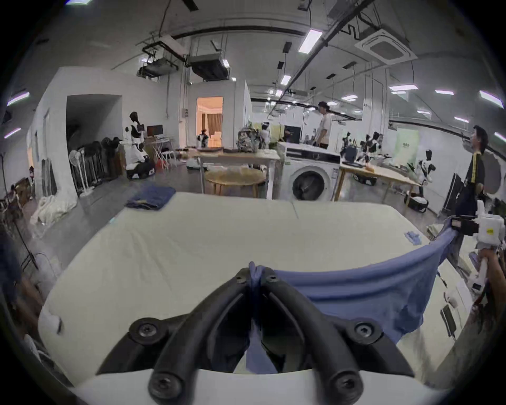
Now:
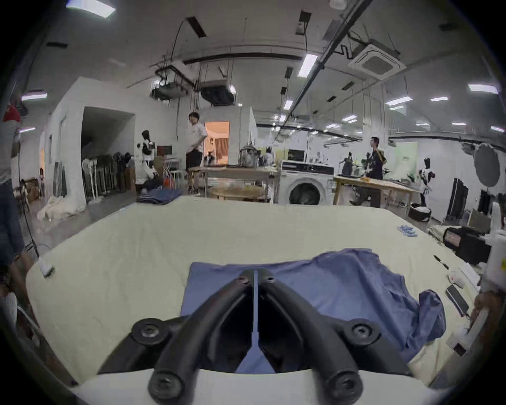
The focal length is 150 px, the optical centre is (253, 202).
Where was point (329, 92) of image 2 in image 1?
[328, 69]
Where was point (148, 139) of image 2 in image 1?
[136, 121]
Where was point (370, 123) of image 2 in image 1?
[371, 105]
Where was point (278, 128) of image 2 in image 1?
[273, 103]
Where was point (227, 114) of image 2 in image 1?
[220, 89]
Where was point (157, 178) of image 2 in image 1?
[148, 161]
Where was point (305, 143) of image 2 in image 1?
[301, 118]
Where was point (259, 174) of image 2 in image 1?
[259, 160]
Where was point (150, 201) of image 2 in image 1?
[142, 206]
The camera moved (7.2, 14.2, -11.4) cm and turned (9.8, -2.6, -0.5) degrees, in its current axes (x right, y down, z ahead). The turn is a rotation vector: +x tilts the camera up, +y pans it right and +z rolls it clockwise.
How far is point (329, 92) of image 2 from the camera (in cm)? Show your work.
Same point in image 1: (328, 69)
Lens distortion: too large to triangulate
Depth by eye ≈ 671.2 cm
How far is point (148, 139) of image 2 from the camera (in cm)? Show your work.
Same point in image 1: (136, 121)
Lens distortion: too large to triangulate
Depth by eye ≈ 291.2 cm
